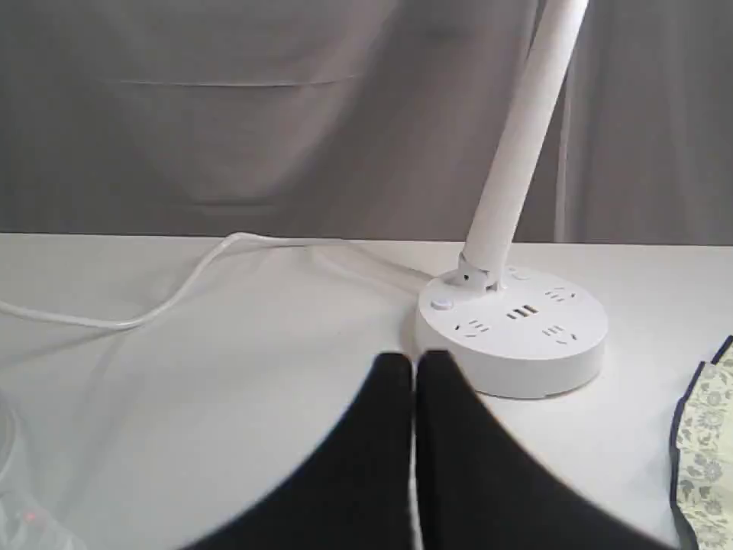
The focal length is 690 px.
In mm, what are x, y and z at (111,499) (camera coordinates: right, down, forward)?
(-138, 122, 394)

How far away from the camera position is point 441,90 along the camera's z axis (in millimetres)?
1389

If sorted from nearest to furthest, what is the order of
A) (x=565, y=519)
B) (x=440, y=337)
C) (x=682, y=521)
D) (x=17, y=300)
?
(x=565, y=519), (x=682, y=521), (x=440, y=337), (x=17, y=300)

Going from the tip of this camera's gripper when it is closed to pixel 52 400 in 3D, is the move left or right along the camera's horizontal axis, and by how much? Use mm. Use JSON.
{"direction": "left", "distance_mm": 214}

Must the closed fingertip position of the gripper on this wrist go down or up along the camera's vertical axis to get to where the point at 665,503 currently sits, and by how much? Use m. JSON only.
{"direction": "down", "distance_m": 0.107}

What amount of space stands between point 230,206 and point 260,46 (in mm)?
350

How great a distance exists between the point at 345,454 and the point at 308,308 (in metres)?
0.502

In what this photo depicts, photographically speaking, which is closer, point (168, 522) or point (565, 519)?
point (565, 519)

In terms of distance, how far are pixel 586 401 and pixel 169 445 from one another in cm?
27.4

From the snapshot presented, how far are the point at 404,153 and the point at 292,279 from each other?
870 millimetres

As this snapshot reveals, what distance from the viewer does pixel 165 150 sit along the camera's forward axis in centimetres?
147.5

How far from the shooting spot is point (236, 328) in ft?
1.826

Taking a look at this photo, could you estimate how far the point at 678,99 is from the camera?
1319mm

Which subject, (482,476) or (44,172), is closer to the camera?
(482,476)

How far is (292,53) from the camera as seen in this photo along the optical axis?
4.559ft

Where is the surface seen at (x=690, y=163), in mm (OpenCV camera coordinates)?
(659, -225, 1361)

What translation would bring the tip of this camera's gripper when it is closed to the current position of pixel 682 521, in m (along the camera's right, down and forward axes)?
(0.165, 0.113, 0.257)

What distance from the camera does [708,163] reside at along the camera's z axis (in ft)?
4.430

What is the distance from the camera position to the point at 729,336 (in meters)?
0.544

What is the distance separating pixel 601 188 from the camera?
143.4 centimetres

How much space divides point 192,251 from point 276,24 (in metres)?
0.837

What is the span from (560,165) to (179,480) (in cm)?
121.5

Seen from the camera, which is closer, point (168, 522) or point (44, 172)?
point (168, 522)

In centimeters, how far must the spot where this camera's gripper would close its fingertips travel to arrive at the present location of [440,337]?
37.3

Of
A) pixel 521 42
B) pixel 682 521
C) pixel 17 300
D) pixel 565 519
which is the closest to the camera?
pixel 565 519

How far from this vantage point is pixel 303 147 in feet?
4.806

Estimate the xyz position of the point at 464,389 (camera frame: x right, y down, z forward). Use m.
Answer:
(0.014, 0.017, 0.100)
